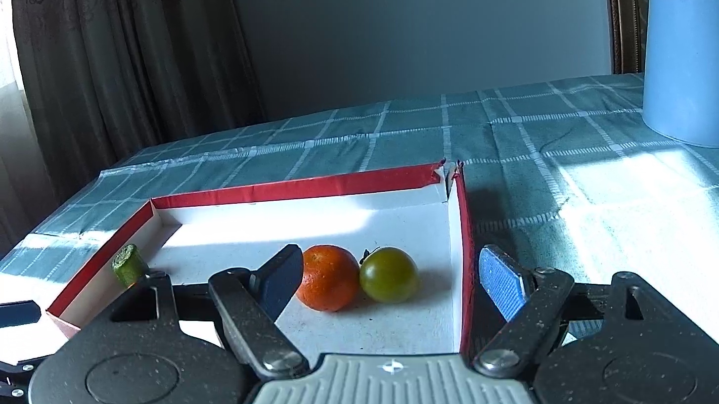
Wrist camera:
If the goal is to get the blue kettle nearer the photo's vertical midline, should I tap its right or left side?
right

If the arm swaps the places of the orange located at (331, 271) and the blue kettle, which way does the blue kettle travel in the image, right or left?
left

